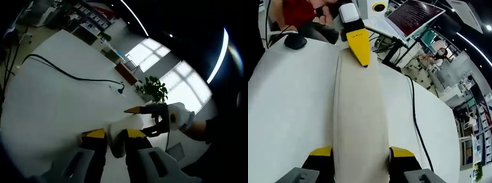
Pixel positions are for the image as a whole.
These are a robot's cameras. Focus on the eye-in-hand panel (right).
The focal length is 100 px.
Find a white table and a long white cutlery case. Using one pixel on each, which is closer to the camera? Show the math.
White table: pixel (288, 111), depth ≈ 16.1 cm
Long white cutlery case: pixel (360, 116), depth ≈ 10.2 cm
Comparison: 10.2 < 16.1
Closer: long white cutlery case
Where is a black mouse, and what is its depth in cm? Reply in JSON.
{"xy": [295, 40], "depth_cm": 22.4}
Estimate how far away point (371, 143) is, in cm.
9.4
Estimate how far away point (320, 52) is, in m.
0.271
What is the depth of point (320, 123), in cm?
17.9
